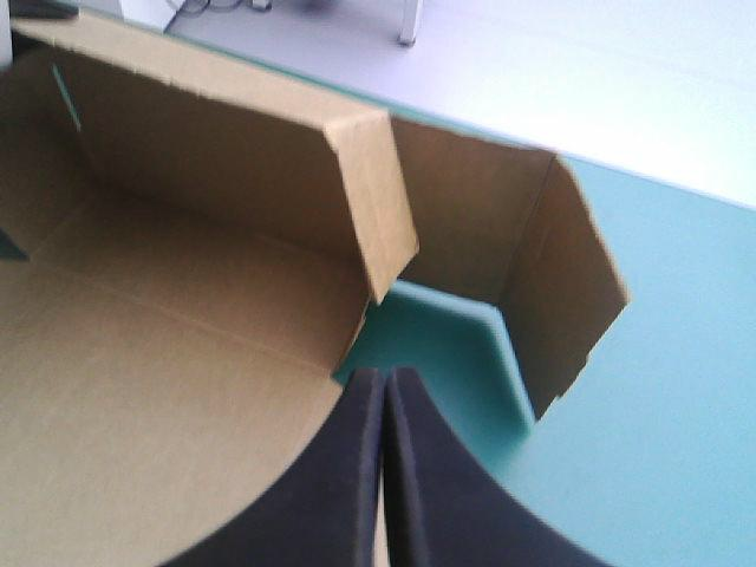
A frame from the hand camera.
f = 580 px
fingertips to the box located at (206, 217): 43.1 cm
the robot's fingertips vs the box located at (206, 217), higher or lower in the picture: lower
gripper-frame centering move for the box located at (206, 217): left 15.4 cm; down 7.9 cm
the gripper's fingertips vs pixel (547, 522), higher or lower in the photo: higher
